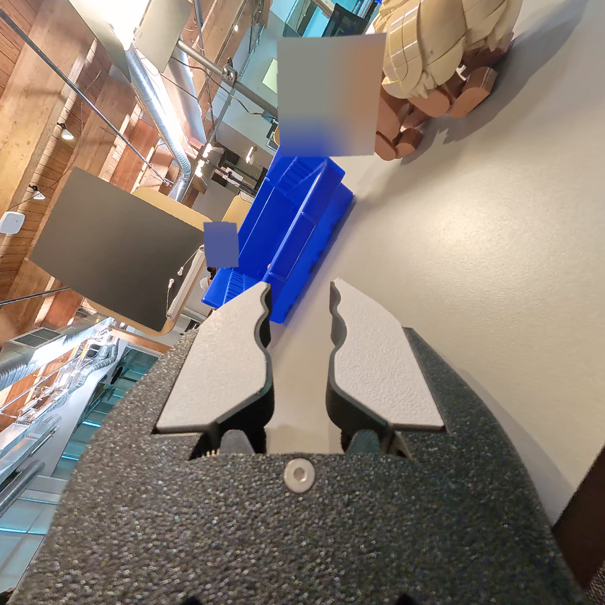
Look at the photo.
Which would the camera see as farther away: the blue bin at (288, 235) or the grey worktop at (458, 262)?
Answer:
the blue bin
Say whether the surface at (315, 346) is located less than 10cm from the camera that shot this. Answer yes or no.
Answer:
no
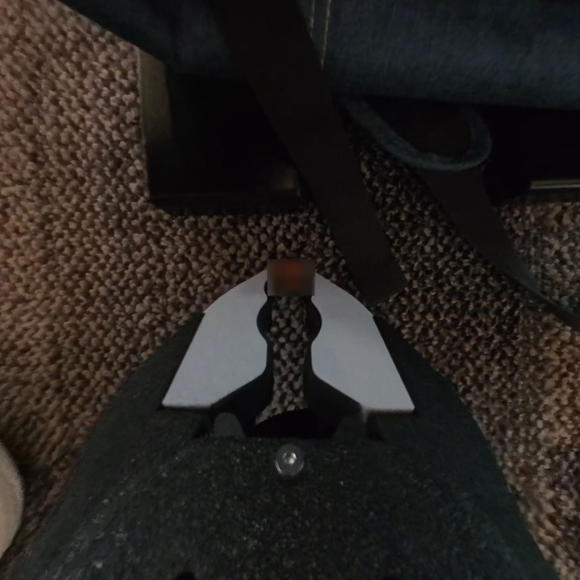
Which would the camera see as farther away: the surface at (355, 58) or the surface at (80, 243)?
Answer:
the surface at (80, 243)
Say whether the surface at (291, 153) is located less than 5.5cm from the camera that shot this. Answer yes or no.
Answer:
no
